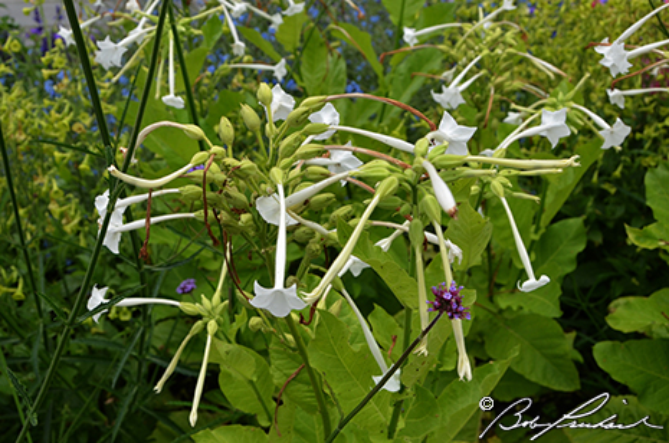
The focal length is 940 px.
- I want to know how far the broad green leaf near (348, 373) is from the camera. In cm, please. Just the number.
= 70.0
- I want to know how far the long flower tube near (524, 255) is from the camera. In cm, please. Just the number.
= 68.4
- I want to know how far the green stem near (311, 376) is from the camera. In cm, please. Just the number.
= 71.7
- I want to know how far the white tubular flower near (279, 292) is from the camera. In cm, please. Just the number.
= 56.7
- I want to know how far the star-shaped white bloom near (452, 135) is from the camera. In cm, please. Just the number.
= 64.2
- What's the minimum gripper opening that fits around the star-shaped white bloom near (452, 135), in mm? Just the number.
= 28
